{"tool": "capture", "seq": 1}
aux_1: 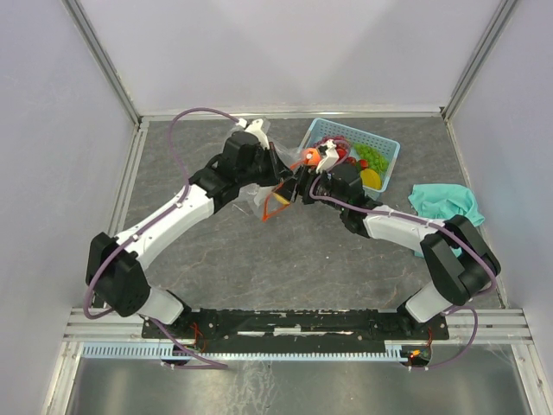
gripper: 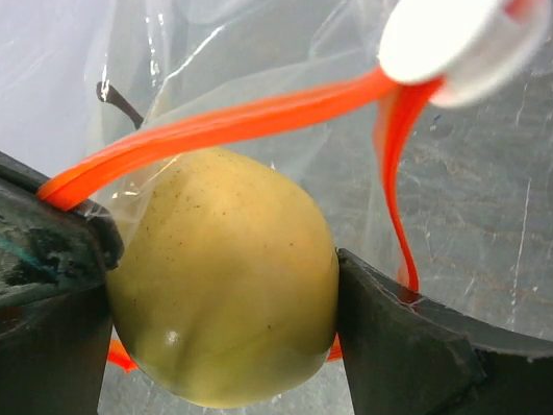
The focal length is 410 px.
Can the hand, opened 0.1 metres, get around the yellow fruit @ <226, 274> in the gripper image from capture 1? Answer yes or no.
yes
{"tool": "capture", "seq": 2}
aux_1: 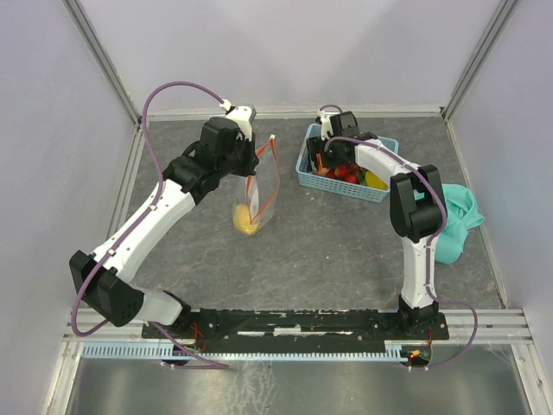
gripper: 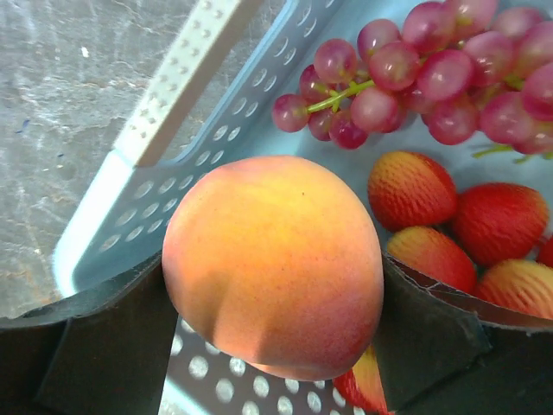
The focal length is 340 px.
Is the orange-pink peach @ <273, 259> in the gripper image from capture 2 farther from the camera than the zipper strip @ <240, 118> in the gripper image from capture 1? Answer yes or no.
yes
